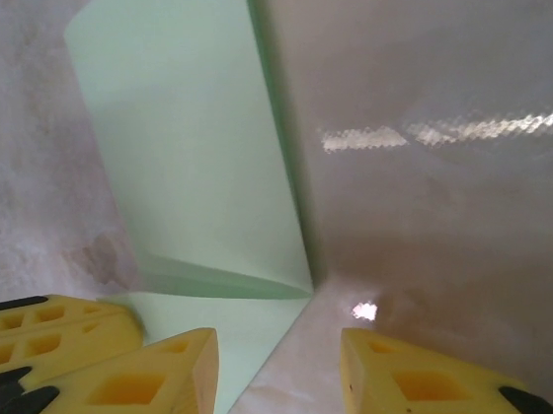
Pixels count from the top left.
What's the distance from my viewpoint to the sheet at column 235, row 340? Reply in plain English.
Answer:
13.5 centimeters.
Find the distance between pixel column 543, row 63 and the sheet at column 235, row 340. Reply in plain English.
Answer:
Just about 11.6 centimeters.
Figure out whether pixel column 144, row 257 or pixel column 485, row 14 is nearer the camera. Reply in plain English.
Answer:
Pixel column 485, row 14 is the nearer one.
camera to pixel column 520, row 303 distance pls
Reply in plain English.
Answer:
Somewhere near 7.2 centimeters.
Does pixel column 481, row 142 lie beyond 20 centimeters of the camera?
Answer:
no
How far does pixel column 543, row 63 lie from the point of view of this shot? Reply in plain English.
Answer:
6.1 centimeters or so.
